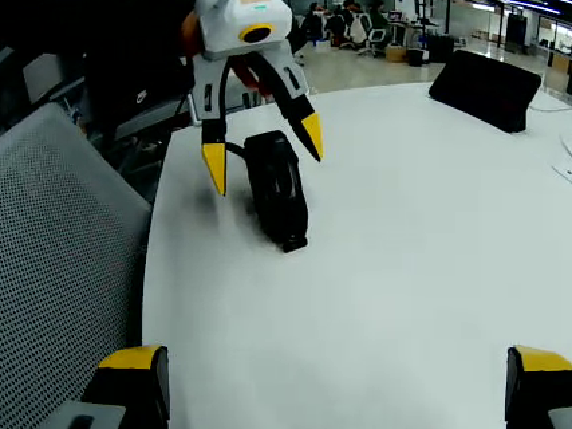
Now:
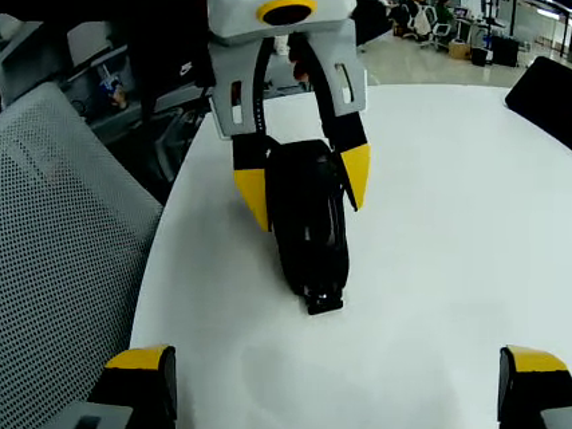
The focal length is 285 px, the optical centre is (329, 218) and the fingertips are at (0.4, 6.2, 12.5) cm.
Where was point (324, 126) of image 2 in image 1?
[282, 108]
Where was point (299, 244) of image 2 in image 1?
[269, 201]
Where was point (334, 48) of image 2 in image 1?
[280, 58]
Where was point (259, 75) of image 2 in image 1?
[223, 82]
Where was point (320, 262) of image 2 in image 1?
[287, 211]
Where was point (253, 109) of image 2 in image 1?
[219, 103]
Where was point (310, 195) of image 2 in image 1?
[273, 168]
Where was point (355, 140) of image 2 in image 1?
[307, 112]
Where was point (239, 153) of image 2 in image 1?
[206, 137]
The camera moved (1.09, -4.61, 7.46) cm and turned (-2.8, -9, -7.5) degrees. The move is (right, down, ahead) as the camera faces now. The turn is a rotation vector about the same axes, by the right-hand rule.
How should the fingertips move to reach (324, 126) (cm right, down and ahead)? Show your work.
In image 1: (282, 108)
Lens distortion: too large to triangulate
Depth ~ 17.8 cm
Right of the camera ~ -0.3 cm
Down from the camera ~ -6.0 cm
From the fingertips = (right, down, depth) - fingertips = (-0.3, -6.0, 17.8) - (0.4, 6.2, 12.5) = (-0.7, -12.2, 5.3) cm
If I closed now, would that point be between the fingertips? no
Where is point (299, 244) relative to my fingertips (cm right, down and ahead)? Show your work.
In image 1: (269, 201)
Lens distortion: small
Without the rotation = (269, 201) rotated by (2.8, 9, 7.5) degrees = (318, 183)
Parallax in y = 183 - 244 = -61 px
Pixels from centre = 183 - 218 = -35 px
Depth = (focal length * move down - pixels from centre * move ahead) / parallax = (285 * (-4.61) - (-35) * 7.46) / (-61) = (-1313.85 - (-261.1)) / (-61) = -1052.75 / (-61) = 17.3 cm
Right of the camera = (x - centre x) * depth / focal length = (299 - 329) * 17.3 / 285 = -1.8 cm
Down from the camera = (y - centre y) * depth / focal length = (244 - 218) * 17.3 / 285 = 1.6 cm
From the fingertips = (right, down, depth) - fingertips = (-1.8, 1.6, 17.3) - (0.4, 6.2, 12.5) = (-2.2, -4.6, 4.8) cm
If I closed now, would that point be between the fingertips? no
